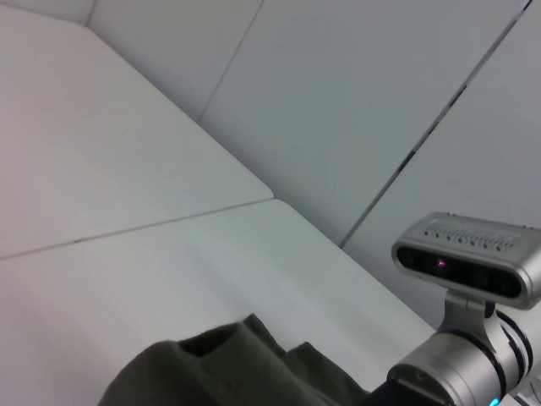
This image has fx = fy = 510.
[request] Is the point at <115, 114> or the point at <211, 101> the nearer one?
A. the point at <211, 101>
B. the point at <115, 114>
[reply] B.
[request] Seen from the camera, which is farther off, the point at <218, 93> or the point at <265, 288>?
A. the point at <218, 93>
B. the point at <265, 288>
[reply] A.
[request] Does the gap between the lens and the point at <74, 52> exceed 250 cm?
A. Yes
B. No
[reply] B.
[request] Estimate depth: the point at <478, 114>.
A. 48.2 cm
B. 82.6 cm
[reply] B.
[request] I want to know how far the point at <301, 187> is from the camera.
A. 99.0 cm
B. 180.8 cm
[reply] A.
[request] Report the point-to-point distance between the point at <265, 288> and the point at <301, 187>.
A. 35.3 cm
B. 63.8 cm
[reply] A.
[request] I need the actual distance from the point at <115, 114> to the point at <218, 93>, not the on-screen one.
A. 13.8 cm
B. 85.6 cm
C. 46.6 cm
D. 25.3 cm
[reply] D.
